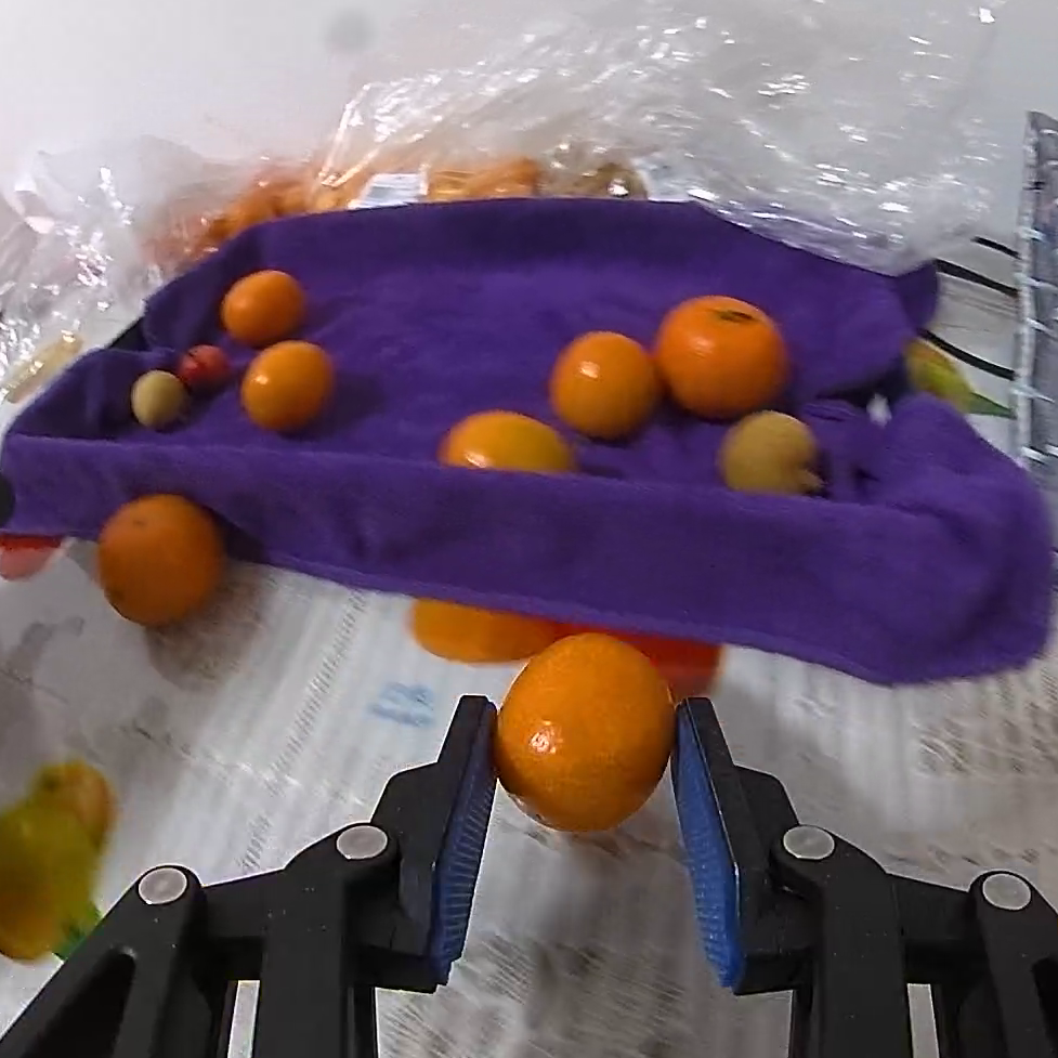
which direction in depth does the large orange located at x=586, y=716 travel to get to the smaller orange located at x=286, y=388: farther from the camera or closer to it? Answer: farther
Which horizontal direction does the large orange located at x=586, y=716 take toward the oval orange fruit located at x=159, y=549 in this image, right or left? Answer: left
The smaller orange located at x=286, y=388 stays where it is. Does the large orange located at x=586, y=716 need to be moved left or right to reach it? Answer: left
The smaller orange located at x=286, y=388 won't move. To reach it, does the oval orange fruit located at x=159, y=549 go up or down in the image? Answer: up
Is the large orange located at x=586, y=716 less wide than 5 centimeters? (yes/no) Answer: Yes
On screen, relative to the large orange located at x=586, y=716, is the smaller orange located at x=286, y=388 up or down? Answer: up
